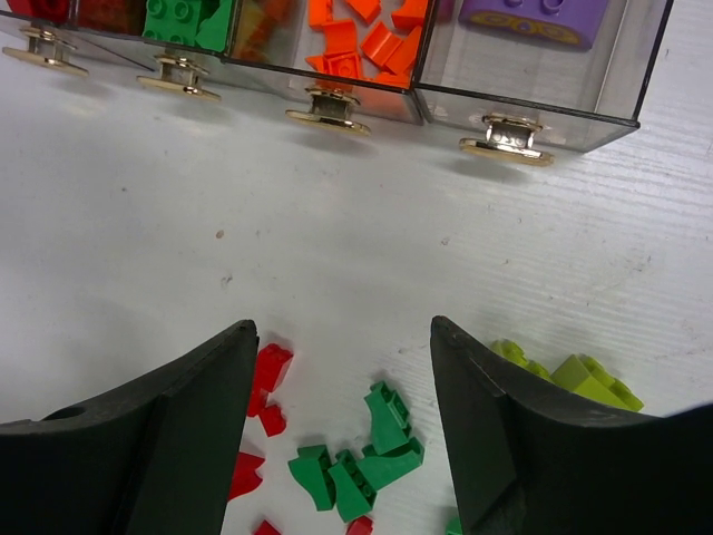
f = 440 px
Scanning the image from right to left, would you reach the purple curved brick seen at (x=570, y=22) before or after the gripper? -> before
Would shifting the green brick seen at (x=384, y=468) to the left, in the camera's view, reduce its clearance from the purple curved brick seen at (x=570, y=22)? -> no
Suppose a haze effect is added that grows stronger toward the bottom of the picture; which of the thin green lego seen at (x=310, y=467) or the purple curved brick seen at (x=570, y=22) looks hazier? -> the thin green lego
